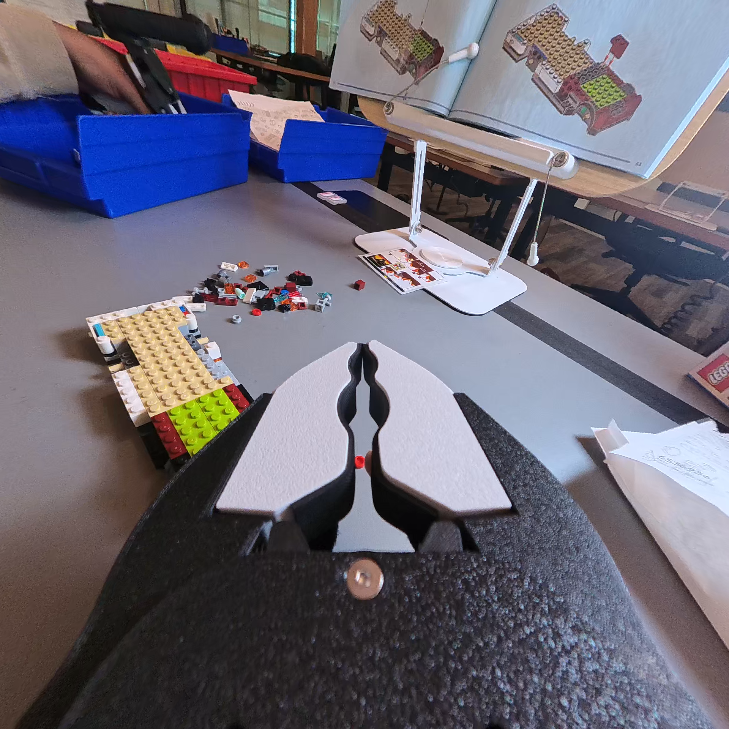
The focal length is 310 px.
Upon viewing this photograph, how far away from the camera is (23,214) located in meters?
0.344

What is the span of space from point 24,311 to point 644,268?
7.493 feet

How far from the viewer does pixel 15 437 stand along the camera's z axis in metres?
0.173

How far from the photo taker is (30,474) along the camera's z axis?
0.161 meters

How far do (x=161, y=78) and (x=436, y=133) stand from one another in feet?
1.247

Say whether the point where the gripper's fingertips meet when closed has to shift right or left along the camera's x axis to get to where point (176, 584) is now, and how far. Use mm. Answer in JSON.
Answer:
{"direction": "left", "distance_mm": 32}

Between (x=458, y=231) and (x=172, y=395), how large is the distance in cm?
55.4

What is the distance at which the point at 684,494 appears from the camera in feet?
0.560

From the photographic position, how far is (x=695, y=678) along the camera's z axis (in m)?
0.149

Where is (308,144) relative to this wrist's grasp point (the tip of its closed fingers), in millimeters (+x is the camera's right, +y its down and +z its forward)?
(-104, -402, 426)

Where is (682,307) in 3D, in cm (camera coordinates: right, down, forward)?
(259.7, -46.7, 250.0)

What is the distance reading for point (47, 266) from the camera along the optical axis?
28.6 cm

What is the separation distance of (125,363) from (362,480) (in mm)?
176

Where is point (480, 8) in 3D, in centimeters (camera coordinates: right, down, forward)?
(10.4, -31.9, 27.5)

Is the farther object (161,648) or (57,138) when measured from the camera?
(57,138)

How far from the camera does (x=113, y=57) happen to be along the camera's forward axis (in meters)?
0.385

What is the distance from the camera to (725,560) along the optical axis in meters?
0.160

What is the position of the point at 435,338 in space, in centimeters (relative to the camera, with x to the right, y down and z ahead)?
(7.3, -2.6, 31.5)

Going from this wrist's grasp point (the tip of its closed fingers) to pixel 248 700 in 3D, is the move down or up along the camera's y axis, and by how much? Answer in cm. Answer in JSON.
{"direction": "down", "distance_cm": 5.0}

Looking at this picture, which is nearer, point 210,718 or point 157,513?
point 210,718

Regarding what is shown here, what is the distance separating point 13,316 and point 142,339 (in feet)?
0.378

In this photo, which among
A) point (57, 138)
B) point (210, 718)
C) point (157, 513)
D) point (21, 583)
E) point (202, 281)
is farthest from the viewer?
point (57, 138)

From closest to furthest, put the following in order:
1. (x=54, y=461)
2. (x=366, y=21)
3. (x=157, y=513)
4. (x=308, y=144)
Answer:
(x=157, y=513) < (x=54, y=461) < (x=366, y=21) < (x=308, y=144)

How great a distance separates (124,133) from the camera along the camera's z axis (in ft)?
1.106

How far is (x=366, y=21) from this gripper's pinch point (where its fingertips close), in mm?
417

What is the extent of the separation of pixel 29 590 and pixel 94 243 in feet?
1.090
